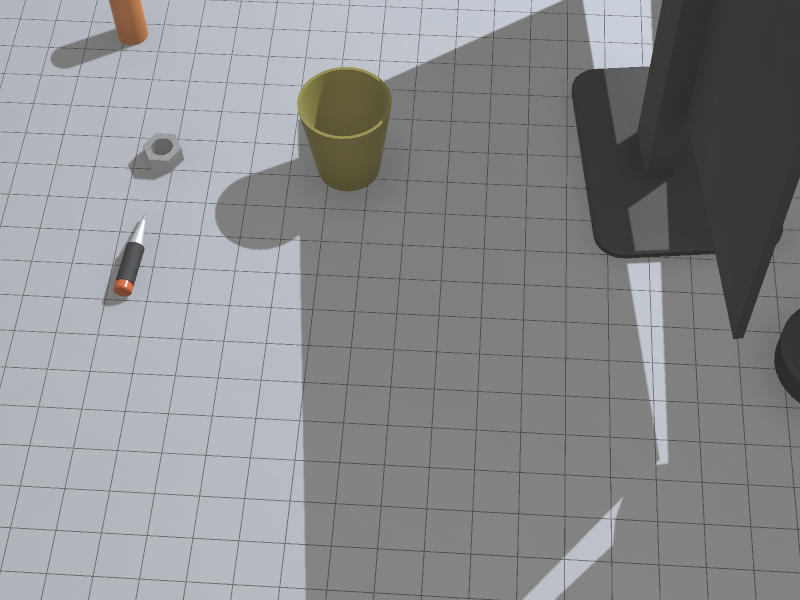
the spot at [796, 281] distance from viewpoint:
1.27 m
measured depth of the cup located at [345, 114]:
1.33 m
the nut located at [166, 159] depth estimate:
1.33 m
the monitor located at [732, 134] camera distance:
1.11 m
